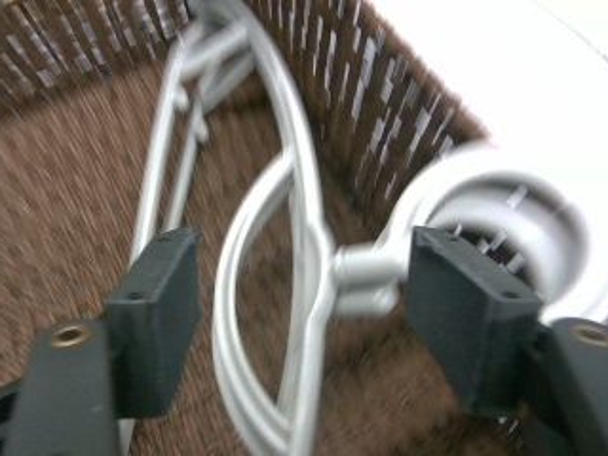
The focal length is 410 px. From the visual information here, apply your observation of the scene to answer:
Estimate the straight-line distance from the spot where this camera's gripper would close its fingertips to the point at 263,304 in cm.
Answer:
12.0

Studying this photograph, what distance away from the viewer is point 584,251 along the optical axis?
126mm

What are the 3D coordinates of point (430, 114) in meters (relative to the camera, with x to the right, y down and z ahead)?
(0.048, -0.044, 0.163)

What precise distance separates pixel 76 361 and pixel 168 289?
0.82 inches

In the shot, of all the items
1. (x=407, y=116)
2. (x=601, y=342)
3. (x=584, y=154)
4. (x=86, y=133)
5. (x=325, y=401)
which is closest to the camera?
(x=601, y=342)

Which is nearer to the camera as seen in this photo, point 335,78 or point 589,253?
point 589,253

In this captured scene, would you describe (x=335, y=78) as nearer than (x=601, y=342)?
No

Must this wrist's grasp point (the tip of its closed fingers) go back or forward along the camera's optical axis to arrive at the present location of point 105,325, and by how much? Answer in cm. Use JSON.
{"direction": "back", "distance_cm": 4.7}

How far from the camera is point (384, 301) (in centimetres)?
14.3

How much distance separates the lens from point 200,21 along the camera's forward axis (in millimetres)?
285

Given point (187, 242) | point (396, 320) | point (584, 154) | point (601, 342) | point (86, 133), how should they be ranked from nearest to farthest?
1. point (601, 342)
2. point (187, 242)
3. point (396, 320)
4. point (86, 133)
5. point (584, 154)

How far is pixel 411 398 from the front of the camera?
0.215 metres

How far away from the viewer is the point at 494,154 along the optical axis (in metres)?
0.137

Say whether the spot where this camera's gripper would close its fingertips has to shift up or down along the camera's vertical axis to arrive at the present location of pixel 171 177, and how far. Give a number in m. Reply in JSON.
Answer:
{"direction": "up", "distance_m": 0.039}

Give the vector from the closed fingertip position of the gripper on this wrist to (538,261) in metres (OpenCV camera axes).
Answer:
(0.071, 0.003, 0.018)

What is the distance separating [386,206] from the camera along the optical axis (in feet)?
0.736

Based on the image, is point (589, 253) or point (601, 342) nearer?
point (601, 342)

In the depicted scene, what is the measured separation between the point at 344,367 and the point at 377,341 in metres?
0.023

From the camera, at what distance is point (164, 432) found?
19.6cm

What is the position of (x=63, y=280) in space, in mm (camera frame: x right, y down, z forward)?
(-135, 29, 220)

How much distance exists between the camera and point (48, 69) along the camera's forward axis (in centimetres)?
26.1

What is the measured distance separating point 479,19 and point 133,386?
1.215 feet

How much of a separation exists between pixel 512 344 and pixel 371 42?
13.9 cm

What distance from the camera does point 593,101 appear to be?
313 mm

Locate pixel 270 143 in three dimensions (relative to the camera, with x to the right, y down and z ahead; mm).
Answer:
(-22, -55, 268)

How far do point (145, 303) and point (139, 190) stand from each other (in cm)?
19.7

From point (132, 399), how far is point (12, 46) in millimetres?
266
